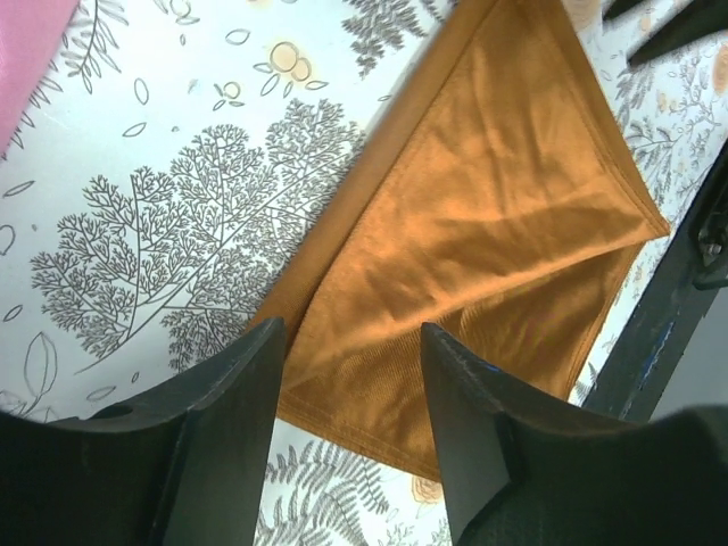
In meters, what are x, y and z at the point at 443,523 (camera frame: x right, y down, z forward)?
(0.054, 0.151, 0.270)

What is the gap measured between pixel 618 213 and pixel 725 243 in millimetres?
207

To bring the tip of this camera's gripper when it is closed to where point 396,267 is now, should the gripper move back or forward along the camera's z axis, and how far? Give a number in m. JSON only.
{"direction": "forward", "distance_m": 0.058}

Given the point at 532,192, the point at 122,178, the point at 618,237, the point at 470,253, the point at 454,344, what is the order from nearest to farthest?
1. the point at 454,344
2. the point at 122,178
3. the point at 470,253
4. the point at 532,192
5. the point at 618,237

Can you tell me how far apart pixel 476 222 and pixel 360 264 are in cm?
7.4

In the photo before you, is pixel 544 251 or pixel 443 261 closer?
pixel 443 261

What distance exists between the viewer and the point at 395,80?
0.630 ft

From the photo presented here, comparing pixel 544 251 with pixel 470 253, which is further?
pixel 544 251

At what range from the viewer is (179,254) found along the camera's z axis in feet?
0.510

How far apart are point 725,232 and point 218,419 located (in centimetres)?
50.4

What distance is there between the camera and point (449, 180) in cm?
21.6

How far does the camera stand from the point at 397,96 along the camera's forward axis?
0.636ft

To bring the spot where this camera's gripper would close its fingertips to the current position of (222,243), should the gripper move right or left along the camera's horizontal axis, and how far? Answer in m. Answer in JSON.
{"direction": "left", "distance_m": 0.047}

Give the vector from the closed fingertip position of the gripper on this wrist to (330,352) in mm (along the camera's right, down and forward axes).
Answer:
(-9, 14, 43)

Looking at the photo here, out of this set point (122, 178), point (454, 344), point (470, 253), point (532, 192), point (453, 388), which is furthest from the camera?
point (532, 192)

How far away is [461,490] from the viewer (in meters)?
0.092

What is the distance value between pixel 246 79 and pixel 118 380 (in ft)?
0.373

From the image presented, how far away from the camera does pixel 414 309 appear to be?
21.3 centimetres

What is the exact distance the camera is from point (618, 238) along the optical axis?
29.8 centimetres

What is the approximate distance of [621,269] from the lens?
32.4 cm

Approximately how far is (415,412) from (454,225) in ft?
0.322

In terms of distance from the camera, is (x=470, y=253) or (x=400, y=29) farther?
(x=470, y=253)

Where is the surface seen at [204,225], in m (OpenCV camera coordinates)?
(-0.054, -0.018, 0.158)

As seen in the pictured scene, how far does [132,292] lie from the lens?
0.489 ft

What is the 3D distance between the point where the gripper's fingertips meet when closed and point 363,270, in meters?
0.052

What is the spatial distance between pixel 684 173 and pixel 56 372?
1.479ft

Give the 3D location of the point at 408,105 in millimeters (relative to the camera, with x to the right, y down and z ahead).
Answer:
(24, -75, 195)
